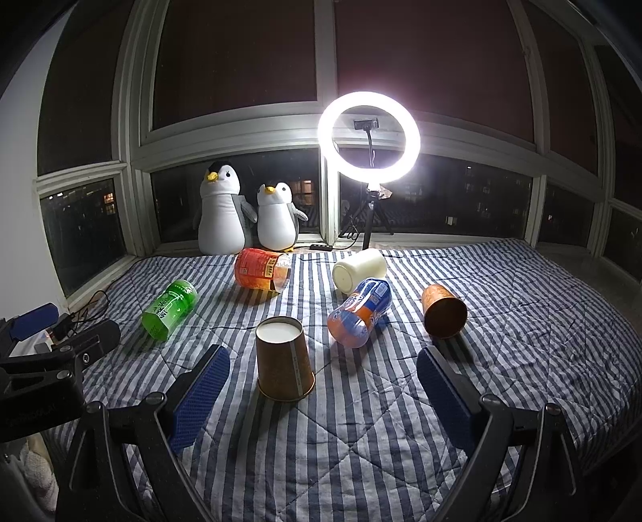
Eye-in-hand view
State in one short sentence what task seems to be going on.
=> Robot grippers seem to be set up to pick up or sort the scattered bottles and cups.
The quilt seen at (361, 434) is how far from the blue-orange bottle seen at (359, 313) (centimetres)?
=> Approximately 16.2 cm.
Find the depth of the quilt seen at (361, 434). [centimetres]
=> Approximately 22.1 cm.
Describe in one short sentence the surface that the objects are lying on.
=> The objects are on a quilted cloth with dark and white stripes.
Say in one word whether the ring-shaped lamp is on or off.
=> On
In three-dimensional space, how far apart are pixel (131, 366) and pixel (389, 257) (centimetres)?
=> Approximately 62.5 cm.
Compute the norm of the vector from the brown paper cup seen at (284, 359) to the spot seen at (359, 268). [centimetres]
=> Approximately 25.8 cm.
